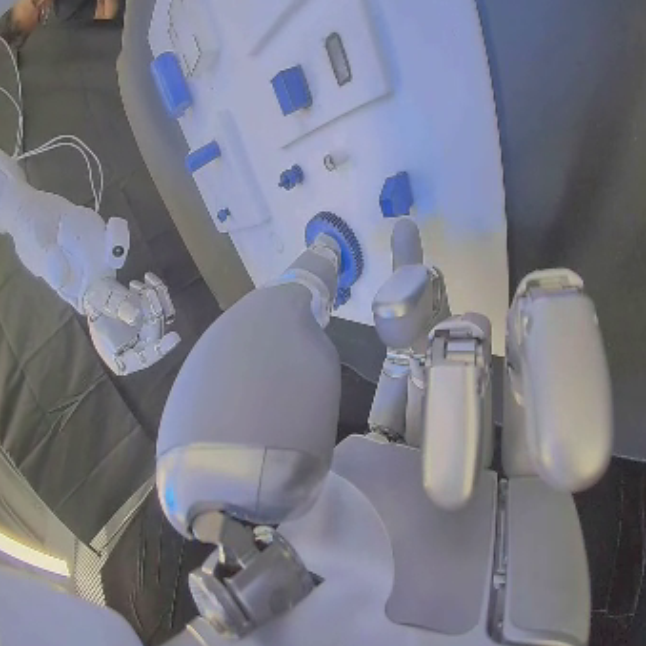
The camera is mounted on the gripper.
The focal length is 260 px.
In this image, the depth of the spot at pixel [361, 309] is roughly 255 mm.
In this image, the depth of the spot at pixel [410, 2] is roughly 80 mm.
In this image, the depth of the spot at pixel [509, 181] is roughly 104 mm.
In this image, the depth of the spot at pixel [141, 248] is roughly 888 mm.
